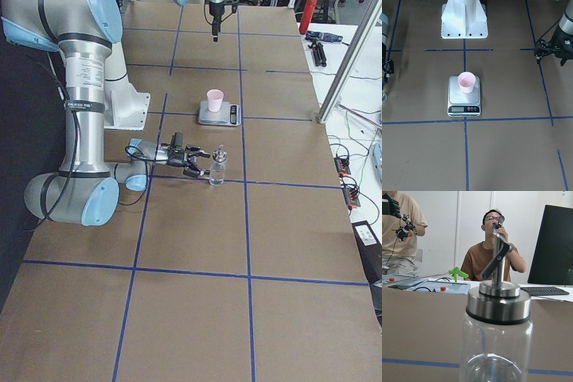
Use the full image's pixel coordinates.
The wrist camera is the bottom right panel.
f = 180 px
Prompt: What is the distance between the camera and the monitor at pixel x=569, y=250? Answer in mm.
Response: 786 millimeters

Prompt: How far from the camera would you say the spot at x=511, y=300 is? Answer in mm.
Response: 133 millimeters

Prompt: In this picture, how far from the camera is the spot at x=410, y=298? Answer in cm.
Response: 60.7 centimeters

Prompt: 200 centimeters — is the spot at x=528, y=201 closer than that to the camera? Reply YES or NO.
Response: NO

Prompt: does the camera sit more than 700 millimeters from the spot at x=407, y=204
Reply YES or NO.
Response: YES

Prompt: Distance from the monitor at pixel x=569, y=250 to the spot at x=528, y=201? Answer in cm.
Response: 190.0 centimeters

